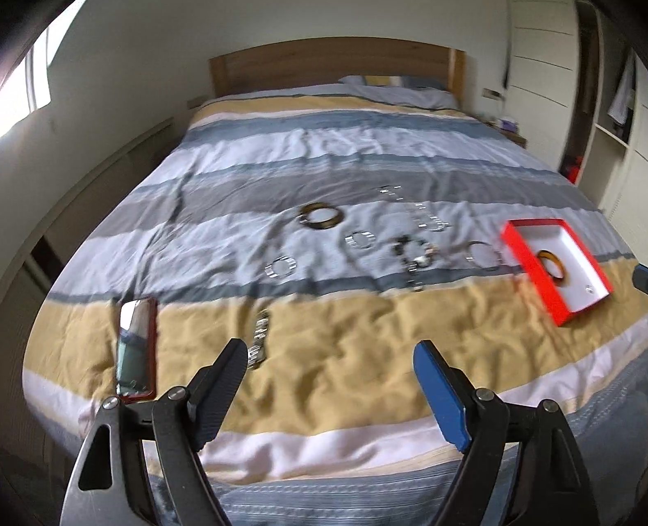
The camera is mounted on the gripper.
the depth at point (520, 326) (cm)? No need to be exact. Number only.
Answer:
26
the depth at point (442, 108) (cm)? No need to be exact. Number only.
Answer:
126
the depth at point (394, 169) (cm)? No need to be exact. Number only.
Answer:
58
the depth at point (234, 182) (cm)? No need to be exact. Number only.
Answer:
57
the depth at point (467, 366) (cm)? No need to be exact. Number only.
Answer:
23
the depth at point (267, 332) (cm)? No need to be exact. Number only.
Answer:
29
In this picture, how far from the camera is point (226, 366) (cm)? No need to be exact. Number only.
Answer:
8
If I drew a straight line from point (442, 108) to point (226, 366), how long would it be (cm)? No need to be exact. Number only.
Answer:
174
